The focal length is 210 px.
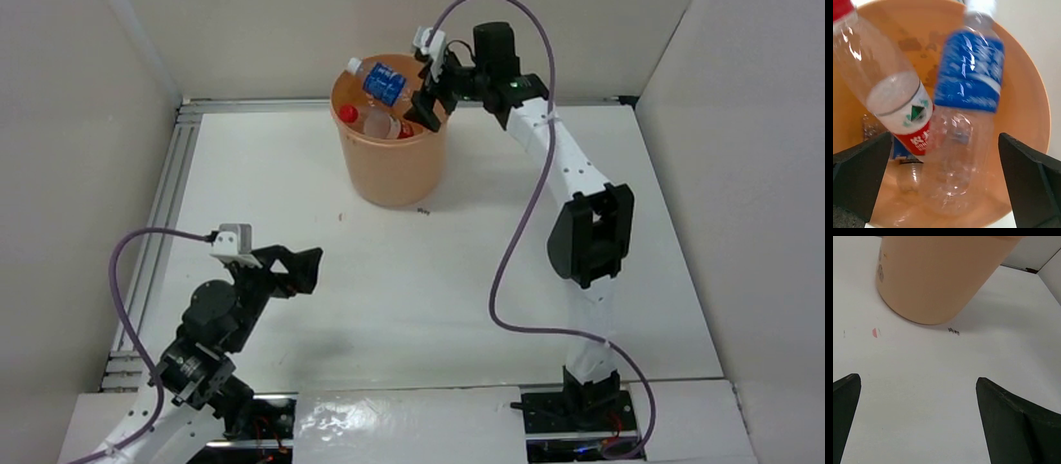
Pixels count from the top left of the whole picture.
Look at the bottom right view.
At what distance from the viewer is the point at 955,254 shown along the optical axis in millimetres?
310

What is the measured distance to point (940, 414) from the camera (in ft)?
1.172

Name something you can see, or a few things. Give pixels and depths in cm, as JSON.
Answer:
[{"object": "bin", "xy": [937, 273], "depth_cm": 33.8}]

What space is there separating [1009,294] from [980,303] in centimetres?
15.5

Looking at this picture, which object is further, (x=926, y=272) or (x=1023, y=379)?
(x=1023, y=379)

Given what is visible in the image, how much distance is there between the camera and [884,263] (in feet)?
1.234

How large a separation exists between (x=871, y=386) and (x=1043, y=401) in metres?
0.384

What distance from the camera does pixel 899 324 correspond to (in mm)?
421

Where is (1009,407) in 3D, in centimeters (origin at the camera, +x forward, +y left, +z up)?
(9.4, -2.7, -2.5)

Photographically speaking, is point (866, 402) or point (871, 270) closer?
point (866, 402)

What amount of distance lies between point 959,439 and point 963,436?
0.010m

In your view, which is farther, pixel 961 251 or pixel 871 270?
pixel 871 270

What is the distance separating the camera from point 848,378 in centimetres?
12.7

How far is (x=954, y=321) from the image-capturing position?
19.92 inches

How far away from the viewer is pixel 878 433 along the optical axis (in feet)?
0.959

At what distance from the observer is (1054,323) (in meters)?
0.743

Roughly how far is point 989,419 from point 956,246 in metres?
0.255

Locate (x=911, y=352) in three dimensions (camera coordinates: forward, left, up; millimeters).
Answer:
(398, 66, -5)
